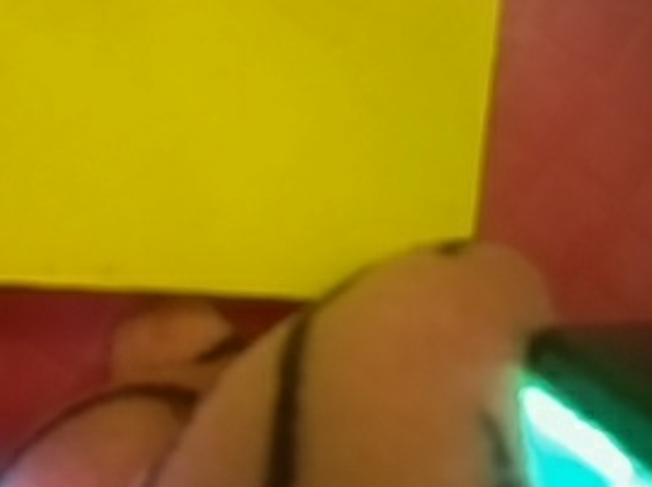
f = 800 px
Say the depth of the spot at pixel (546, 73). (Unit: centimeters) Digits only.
7.7

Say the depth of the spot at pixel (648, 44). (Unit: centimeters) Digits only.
7.8

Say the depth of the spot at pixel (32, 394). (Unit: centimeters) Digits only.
7.6

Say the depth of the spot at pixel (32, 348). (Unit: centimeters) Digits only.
7.5

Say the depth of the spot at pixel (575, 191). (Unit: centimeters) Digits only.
7.9

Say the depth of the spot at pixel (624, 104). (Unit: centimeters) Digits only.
7.8

